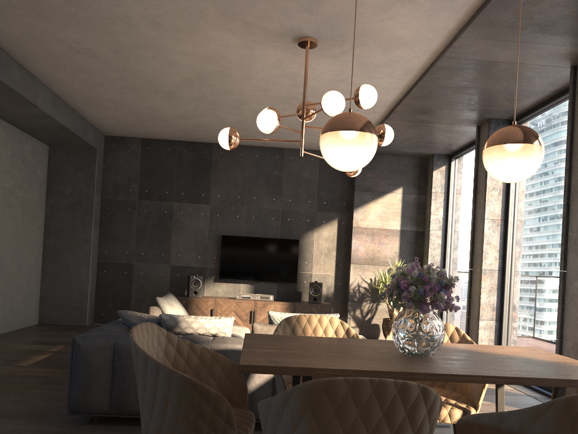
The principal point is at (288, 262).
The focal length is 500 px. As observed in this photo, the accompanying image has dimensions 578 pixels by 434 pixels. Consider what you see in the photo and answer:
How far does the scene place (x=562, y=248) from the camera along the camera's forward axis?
4.38m

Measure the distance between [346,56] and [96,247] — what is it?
5213 millimetres

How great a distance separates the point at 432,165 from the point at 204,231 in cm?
381

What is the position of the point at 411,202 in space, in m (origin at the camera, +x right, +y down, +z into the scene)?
(2.01, -0.99, 8.17)

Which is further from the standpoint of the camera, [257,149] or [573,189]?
[257,149]

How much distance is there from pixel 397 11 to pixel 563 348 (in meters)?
3.12

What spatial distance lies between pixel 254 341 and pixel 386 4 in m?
2.79

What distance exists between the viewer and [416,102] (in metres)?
5.55

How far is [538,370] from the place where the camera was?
188 centimetres

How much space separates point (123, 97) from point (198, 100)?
3.03 ft

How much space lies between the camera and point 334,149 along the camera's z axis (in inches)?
77.7

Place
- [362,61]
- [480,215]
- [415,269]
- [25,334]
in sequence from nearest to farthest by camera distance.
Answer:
1. [415,269]
2. [362,61]
3. [480,215]
4. [25,334]

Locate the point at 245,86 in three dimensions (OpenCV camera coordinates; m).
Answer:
(-0.48, -1.94, 5.49)

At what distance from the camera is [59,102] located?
20.5ft

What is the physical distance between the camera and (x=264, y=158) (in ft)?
27.0

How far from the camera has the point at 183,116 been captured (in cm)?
675

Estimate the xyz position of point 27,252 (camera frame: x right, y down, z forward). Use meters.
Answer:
(-3.78, -0.15, 7.21)

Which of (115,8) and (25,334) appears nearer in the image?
(115,8)

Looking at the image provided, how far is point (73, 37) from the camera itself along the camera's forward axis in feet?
14.7

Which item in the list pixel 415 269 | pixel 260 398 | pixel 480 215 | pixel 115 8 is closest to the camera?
pixel 415 269

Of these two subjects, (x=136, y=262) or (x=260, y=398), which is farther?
(x=136, y=262)

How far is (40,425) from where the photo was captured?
10.5 ft

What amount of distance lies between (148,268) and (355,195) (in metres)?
3.57
